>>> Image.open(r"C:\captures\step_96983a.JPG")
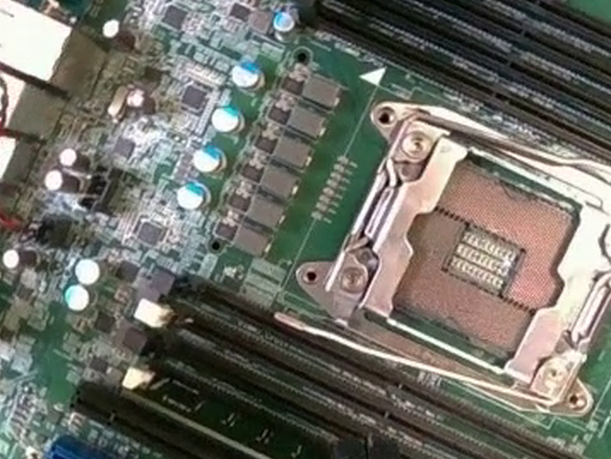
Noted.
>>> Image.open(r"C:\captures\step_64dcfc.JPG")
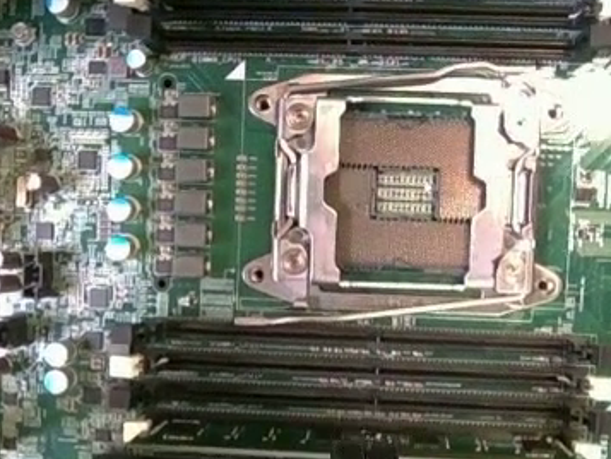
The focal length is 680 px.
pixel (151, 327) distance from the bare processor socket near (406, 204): 90 millimetres.
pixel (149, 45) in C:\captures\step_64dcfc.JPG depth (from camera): 218 millimetres.
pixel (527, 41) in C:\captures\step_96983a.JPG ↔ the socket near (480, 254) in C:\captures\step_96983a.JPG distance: 66 millimetres.
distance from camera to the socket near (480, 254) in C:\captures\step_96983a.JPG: 212 millimetres.
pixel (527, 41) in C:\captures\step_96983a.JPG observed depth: 208 millimetres.
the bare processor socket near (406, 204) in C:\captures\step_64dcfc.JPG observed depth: 218 millimetres.
